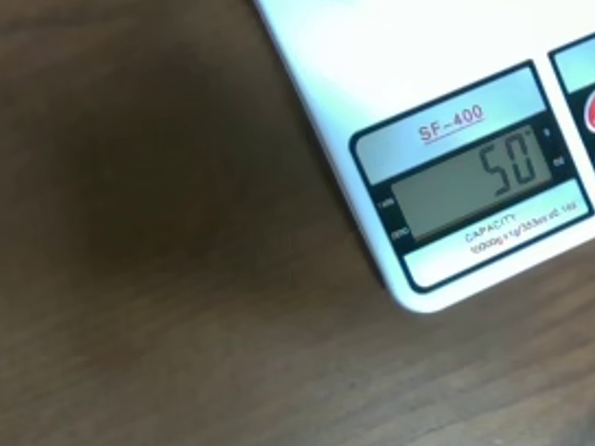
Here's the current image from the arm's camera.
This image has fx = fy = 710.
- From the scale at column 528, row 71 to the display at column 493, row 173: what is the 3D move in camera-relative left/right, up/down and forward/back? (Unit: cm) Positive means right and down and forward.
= [-1.2, 3.4, -0.1]
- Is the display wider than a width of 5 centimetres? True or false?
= false
